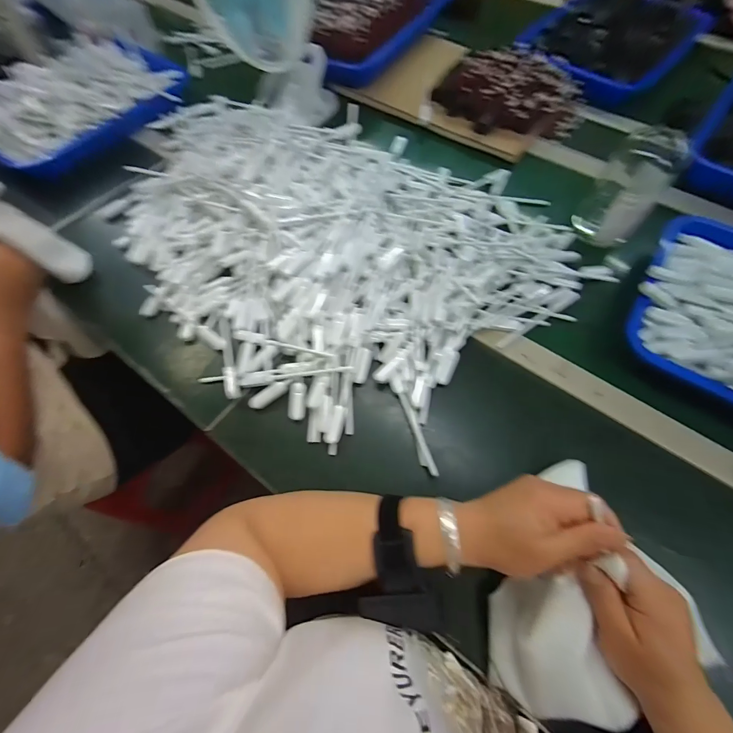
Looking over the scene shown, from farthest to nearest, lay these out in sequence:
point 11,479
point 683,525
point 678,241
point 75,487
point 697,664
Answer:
point 75,487
point 678,241
point 11,479
point 683,525
point 697,664

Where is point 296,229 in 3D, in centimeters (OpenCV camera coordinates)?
(-9.9, -19.5, 48.9)

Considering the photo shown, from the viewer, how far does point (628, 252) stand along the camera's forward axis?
57.9 cm

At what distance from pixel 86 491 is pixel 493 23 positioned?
132.4cm

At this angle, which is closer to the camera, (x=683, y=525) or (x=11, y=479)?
(x=683, y=525)

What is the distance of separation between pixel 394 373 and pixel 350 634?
0.256 metres

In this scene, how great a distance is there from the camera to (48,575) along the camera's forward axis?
3.813 ft

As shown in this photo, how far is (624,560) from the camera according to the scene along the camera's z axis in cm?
25.7

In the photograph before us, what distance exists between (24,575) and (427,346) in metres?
1.546

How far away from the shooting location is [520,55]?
666 mm

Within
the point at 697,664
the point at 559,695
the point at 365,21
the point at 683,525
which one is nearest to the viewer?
the point at 697,664

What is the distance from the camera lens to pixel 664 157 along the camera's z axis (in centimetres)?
41.8

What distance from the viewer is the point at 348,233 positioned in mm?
469

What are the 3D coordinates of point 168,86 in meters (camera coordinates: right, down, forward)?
(-0.386, -0.547, 0.674)

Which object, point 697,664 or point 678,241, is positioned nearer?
point 697,664

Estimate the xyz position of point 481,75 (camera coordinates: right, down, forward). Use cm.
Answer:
(21.0, -52.8, 62.7)

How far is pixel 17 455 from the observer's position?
475mm

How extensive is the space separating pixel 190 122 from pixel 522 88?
61.9cm

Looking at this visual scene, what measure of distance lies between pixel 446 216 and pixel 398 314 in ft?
0.614

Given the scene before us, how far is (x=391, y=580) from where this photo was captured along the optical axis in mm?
289

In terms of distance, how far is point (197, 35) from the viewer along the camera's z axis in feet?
2.822

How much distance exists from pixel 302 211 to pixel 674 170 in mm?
470

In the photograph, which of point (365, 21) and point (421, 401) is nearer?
point (421, 401)
